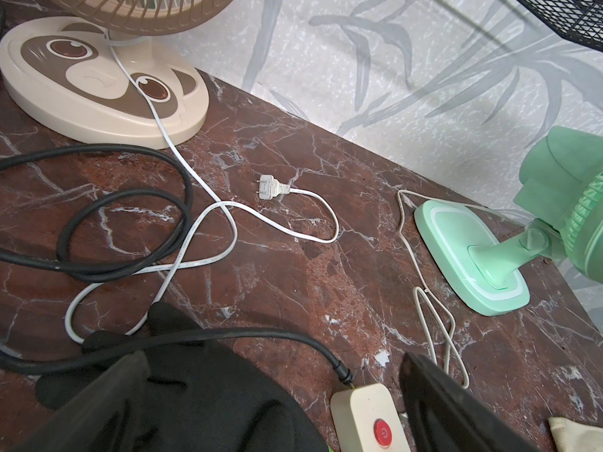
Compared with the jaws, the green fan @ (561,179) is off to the right.
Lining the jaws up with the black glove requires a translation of 39 mm to the left and 109 mm down.
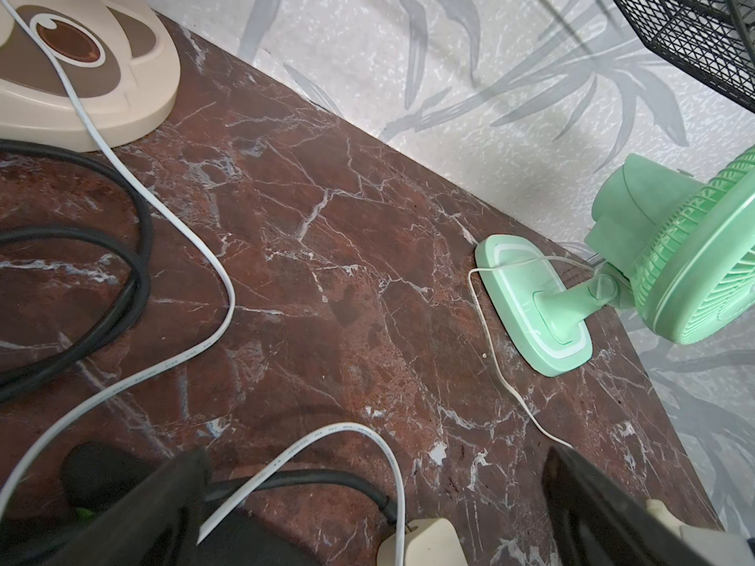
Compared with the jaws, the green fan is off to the right.
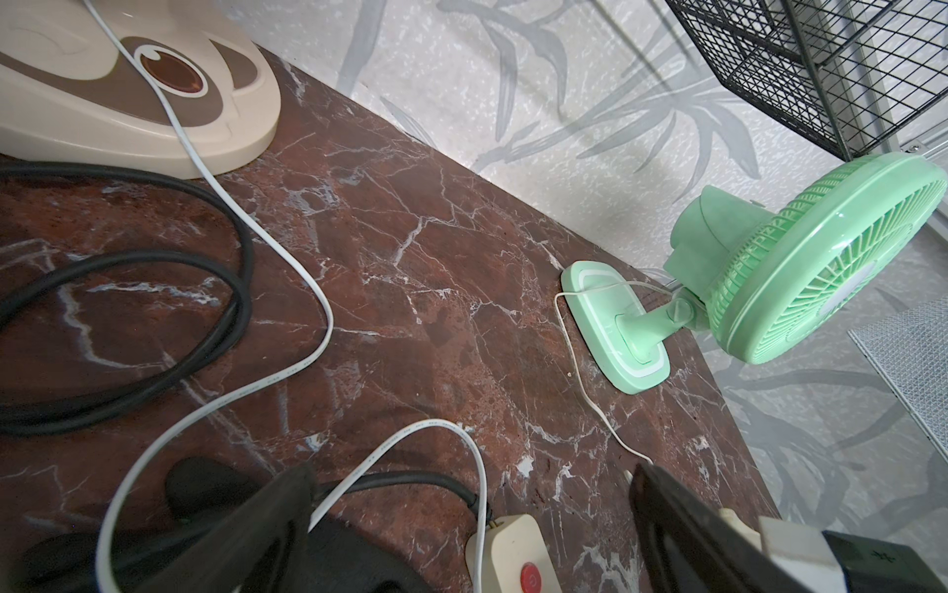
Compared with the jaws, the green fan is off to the right.
